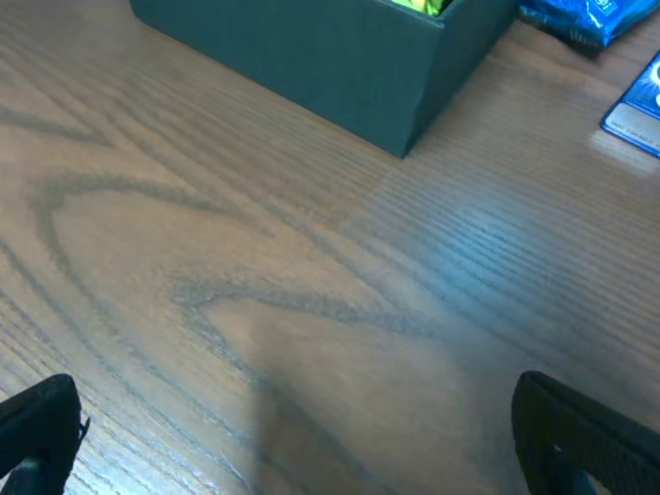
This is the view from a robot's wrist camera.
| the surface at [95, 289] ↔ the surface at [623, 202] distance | 25.9 cm |
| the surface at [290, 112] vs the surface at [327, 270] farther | the surface at [290, 112] |
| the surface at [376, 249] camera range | 21.2 cm |
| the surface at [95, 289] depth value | 19.1 cm |
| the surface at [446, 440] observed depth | 17.4 cm |
